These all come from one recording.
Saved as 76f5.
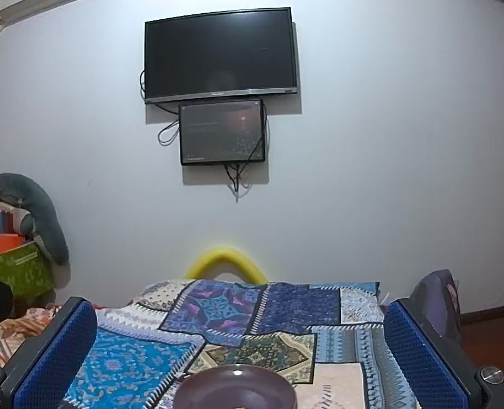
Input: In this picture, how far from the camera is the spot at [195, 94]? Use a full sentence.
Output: The distance from the camera to the spot at [195, 94] is 151 centimeters.
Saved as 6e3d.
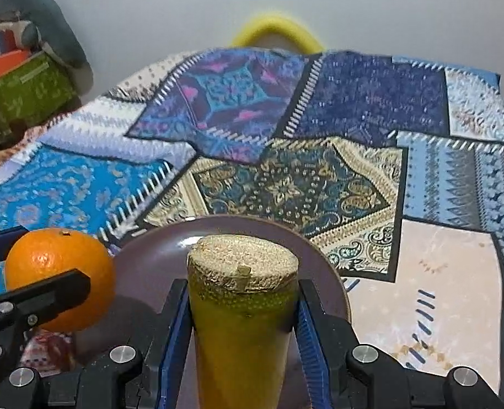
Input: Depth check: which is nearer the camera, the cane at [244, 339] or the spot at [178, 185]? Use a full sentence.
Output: Looking at the cane at [244, 339] and the spot at [178, 185], what sits nearer the lens is the cane at [244, 339].
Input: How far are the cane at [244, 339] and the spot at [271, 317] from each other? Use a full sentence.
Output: The cane at [244, 339] and the spot at [271, 317] sit about 1 centimeter from each other.
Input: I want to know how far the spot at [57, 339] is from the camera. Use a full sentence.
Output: The camera is separated from the spot at [57, 339] by 21 centimeters.
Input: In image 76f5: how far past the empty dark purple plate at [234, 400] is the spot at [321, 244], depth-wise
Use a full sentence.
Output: From the viewpoint, the spot at [321, 244] is farther than the empty dark purple plate at [234, 400] by approximately 113 centimeters.
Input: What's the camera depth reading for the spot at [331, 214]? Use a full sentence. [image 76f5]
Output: The depth of the spot at [331, 214] is 161 centimeters.
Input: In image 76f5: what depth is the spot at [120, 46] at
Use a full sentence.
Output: Judging by eye, the spot at [120, 46] is 157 centimeters from the camera.
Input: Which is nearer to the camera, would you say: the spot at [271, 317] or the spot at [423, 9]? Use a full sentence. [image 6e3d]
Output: Of the spot at [271, 317] and the spot at [423, 9], the camera is closer to the spot at [271, 317].
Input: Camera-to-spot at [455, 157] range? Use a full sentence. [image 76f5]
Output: The z-distance from the camera to the spot at [455, 157] is 153 centimeters.
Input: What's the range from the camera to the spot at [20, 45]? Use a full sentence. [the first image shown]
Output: In camera coordinates, the spot at [20, 45] has a depth of 160 centimeters.
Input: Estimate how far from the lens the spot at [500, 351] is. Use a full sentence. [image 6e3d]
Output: Looking through the camera, the spot at [500, 351] is about 17 centimeters away.
